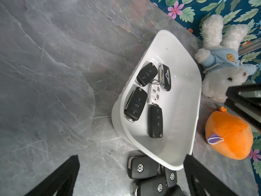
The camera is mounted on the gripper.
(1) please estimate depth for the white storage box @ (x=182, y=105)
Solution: 266 millimetres.
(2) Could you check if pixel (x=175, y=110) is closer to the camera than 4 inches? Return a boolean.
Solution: False
